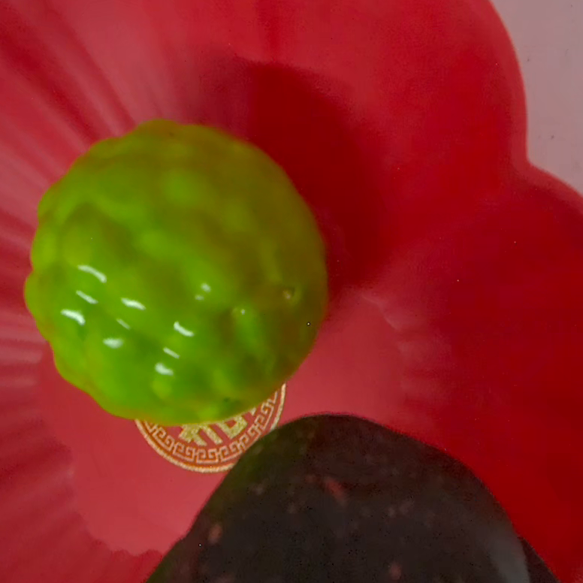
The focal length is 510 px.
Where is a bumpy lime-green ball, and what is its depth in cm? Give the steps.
Pixel: (176, 292)
Endpoints: (32, 249), (326, 300)
Size in pixels = √((326 - 32)² + (300 - 249)²) = 298 px
Actual size ≈ 7.1 cm
Distance from the camera = focal length · actual size / size in pixels = 510 · 7.1 / 298 = 12.2 cm
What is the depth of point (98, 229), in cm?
11.3
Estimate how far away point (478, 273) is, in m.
0.136
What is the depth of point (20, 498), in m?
0.185
